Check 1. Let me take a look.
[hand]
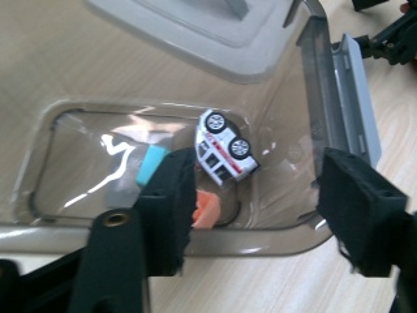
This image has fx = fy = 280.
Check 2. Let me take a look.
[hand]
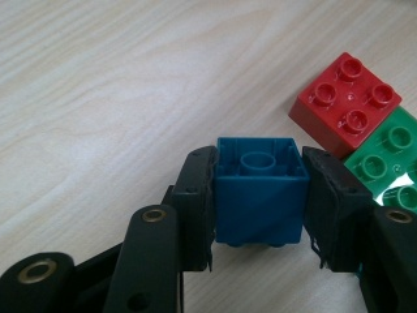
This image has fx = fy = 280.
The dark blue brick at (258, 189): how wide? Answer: 2.7 cm
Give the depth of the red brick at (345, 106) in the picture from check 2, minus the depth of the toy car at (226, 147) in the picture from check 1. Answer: -10.5 cm
